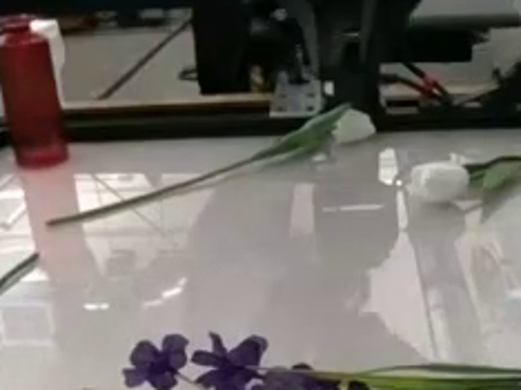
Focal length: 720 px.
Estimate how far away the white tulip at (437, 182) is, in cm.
54.6
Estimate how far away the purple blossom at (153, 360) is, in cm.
30.7
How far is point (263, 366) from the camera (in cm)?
37.9
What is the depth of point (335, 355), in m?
0.383
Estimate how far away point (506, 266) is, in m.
0.459
